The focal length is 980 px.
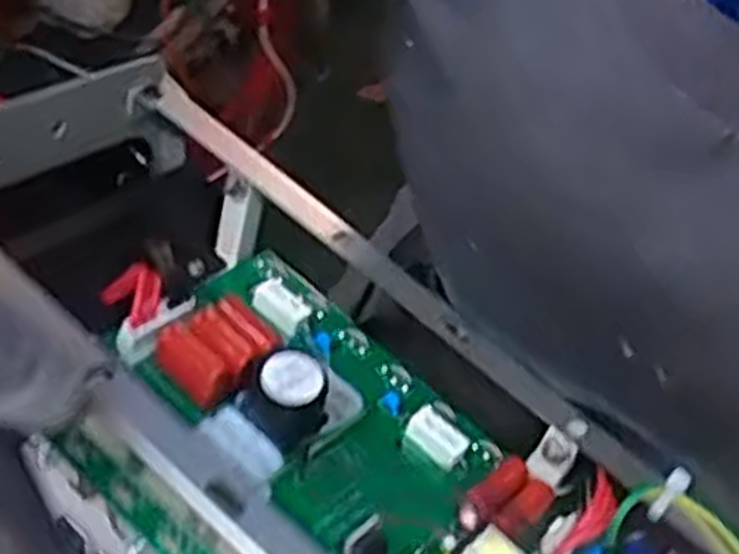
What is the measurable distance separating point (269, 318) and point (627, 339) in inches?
5.97

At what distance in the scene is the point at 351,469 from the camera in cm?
33.9

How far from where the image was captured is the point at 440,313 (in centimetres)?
35.3

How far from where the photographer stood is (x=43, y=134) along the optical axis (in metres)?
0.379

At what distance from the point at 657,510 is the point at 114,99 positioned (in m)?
0.254

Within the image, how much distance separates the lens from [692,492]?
31.1 cm

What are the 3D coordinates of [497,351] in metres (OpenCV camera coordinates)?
(0.045, 0.026, 0.339)

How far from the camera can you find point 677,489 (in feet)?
1.017

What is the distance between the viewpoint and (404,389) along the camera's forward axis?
1.223 ft

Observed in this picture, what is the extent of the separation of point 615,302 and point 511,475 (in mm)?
101

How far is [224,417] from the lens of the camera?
0.332 m

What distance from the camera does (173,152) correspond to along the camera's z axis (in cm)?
42.9

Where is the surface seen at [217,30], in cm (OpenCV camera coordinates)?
(-22.3, -35.8, 151.7)

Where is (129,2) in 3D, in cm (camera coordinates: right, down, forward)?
(-29.8, -33.7, 128.7)

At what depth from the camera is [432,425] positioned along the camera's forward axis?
1.150 feet
